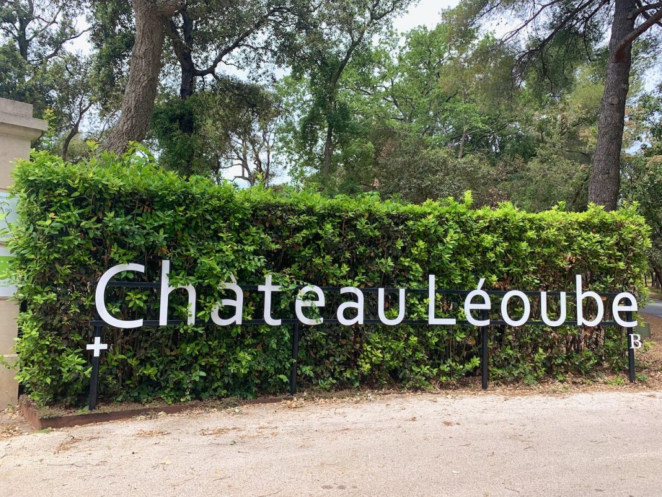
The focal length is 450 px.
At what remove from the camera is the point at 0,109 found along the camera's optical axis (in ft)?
16.6

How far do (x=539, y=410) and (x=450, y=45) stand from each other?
11435 mm

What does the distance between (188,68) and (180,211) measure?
48.7 ft

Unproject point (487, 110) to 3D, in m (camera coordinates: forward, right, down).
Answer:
(15.86, 5.47, -4.84)

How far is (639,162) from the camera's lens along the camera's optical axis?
1833 cm

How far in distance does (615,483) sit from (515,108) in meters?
13.4

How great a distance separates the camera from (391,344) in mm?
5676

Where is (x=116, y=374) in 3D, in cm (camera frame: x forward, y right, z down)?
(471, -224, 131)

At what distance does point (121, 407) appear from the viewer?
182 inches

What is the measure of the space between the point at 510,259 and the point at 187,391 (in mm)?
4433

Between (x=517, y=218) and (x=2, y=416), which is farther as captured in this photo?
(x=517, y=218)

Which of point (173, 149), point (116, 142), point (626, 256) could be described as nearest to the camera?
point (626, 256)

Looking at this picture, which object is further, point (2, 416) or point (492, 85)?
point (492, 85)

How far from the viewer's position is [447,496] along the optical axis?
314 cm

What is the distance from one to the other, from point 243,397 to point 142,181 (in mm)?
2616

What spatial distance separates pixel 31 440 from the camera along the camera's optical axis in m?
3.99

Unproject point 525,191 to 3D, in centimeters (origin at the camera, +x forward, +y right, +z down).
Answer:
(2277, 981, -285)

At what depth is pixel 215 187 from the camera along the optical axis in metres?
4.92

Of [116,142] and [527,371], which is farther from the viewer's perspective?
[116,142]

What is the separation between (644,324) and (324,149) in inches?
725

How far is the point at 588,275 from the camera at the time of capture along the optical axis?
656cm

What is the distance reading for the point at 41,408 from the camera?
4477 mm

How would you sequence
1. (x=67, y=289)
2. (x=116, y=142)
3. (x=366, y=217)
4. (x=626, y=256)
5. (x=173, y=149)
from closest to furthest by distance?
(x=67, y=289)
(x=366, y=217)
(x=626, y=256)
(x=116, y=142)
(x=173, y=149)
